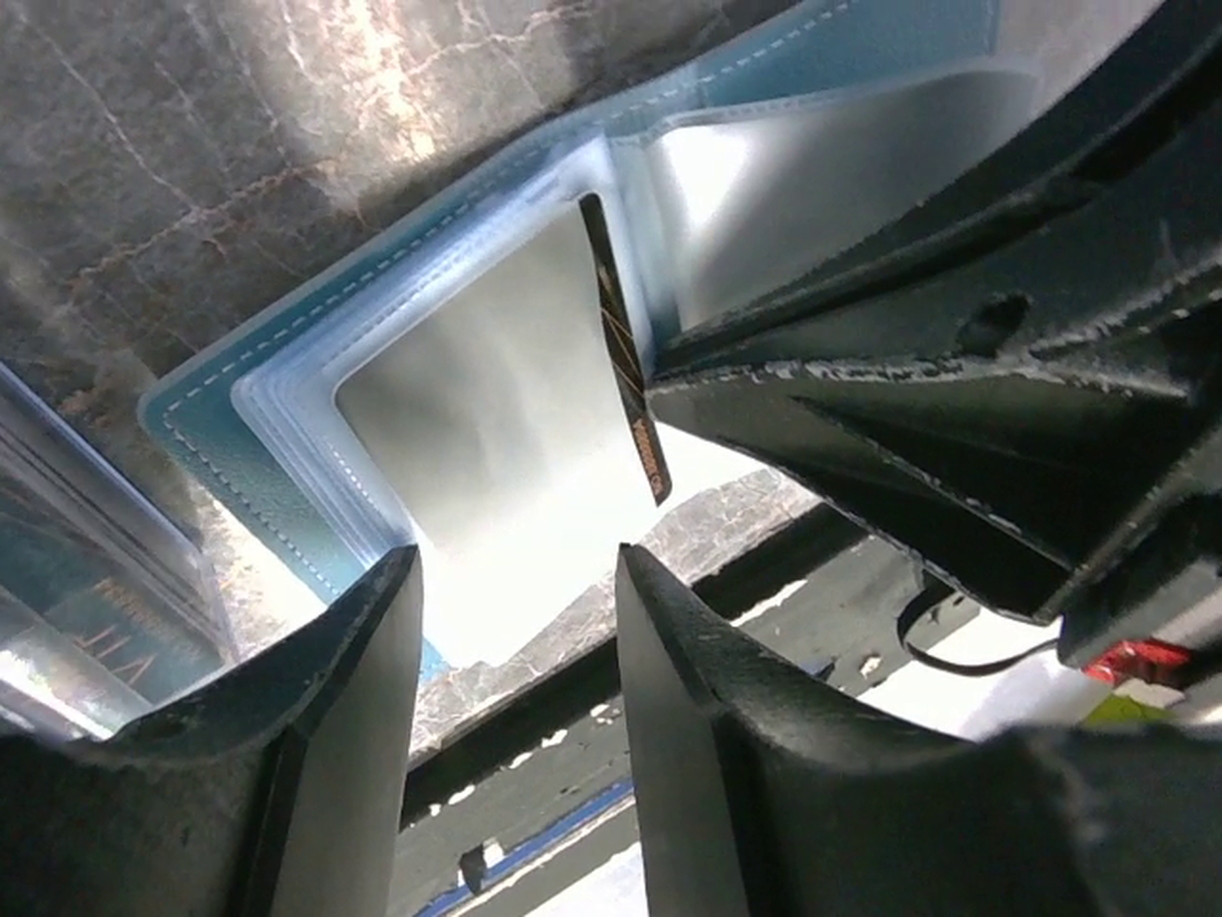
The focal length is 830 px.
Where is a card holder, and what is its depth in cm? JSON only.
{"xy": [304, 415], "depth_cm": 13.6}
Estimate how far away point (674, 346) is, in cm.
15.6
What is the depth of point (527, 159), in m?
0.13
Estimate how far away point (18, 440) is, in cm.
11.4
